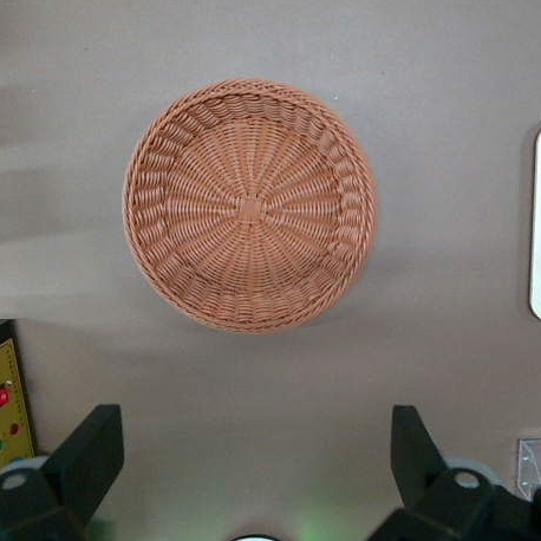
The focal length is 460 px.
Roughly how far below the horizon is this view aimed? Around 77°
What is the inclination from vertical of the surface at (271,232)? Around 88°
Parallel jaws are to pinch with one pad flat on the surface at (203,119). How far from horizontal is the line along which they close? Around 32°
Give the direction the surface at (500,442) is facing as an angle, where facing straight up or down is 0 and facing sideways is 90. Around 0°
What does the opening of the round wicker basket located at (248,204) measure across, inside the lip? Around 27.2 cm
